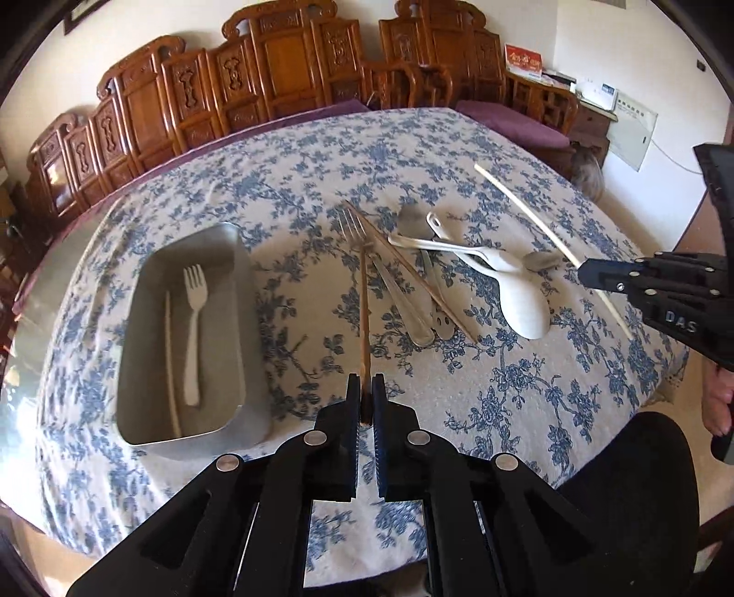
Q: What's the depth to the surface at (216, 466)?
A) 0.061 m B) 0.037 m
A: A
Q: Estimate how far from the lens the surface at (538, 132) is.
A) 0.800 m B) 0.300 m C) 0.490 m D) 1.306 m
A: A
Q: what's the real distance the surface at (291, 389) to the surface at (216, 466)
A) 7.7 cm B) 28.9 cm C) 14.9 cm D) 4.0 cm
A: C
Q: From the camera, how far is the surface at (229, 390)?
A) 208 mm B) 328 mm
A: A
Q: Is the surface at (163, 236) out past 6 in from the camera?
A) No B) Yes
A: B
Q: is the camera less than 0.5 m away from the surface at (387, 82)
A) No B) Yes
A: A
